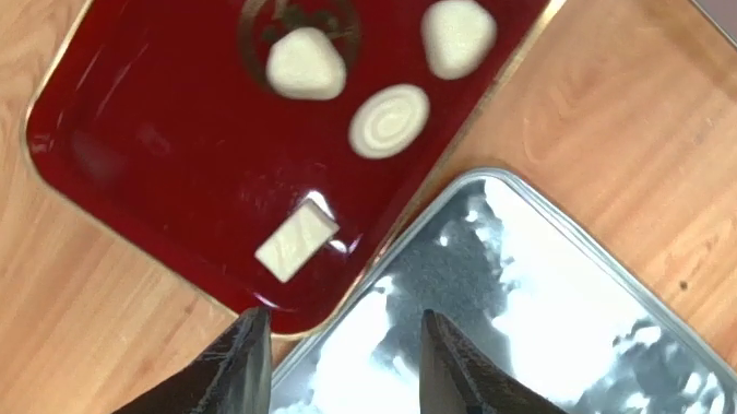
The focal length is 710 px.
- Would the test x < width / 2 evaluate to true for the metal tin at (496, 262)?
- no
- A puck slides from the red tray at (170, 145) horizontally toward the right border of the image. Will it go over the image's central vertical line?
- yes
